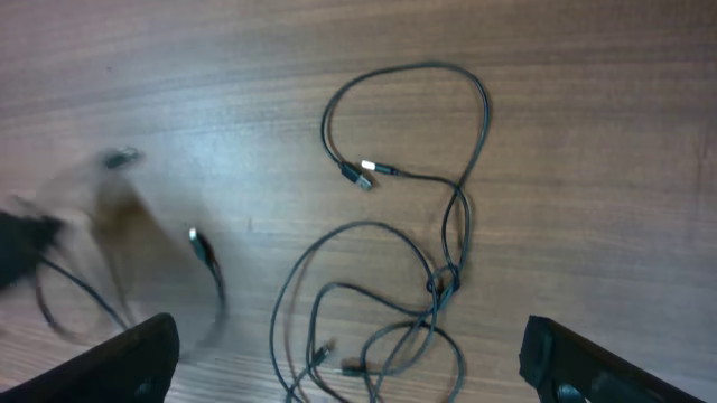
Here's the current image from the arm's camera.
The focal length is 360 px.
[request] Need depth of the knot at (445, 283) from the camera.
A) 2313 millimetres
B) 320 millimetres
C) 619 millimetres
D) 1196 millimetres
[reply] B
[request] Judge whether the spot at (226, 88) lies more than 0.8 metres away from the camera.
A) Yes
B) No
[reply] B
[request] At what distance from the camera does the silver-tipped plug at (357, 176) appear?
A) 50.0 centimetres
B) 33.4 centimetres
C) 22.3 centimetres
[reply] B
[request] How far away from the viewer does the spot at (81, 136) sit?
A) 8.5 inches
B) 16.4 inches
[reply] B
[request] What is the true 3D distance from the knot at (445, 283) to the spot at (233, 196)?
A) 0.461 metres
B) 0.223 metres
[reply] B
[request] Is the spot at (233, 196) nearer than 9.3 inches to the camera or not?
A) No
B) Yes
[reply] A
